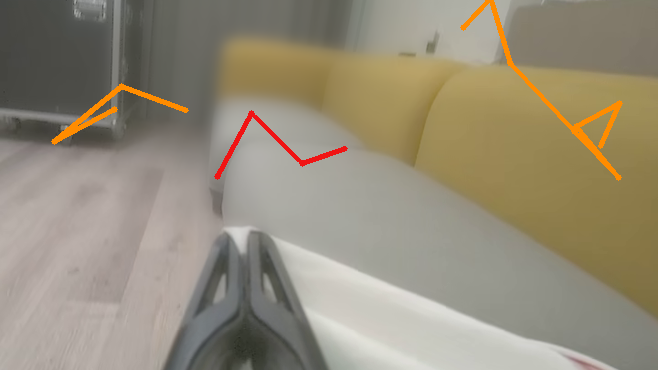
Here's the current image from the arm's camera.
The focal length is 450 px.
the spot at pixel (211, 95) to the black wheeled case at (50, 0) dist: 1.46m
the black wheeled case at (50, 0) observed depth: 1.93m
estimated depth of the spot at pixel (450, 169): 1.38m
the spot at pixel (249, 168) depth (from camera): 1.15m
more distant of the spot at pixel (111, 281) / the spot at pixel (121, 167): The spot at pixel (121, 167)
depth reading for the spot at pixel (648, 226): 0.80m
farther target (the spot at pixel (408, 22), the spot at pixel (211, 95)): The spot at pixel (211, 95)
